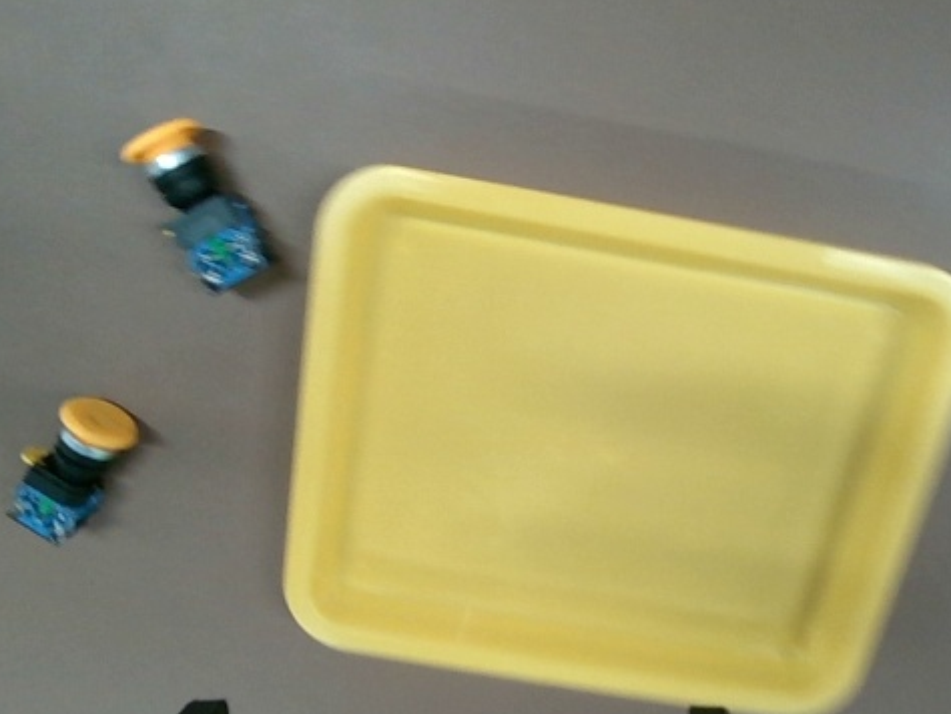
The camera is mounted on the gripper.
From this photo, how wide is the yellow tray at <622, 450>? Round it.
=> Close to 33 cm.
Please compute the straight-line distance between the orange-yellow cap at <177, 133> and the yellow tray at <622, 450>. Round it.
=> Just about 27 cm.
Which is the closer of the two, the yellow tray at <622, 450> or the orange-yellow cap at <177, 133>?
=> Going with the orange-yellow cap.
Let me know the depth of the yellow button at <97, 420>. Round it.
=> About 41 cm from the camera.
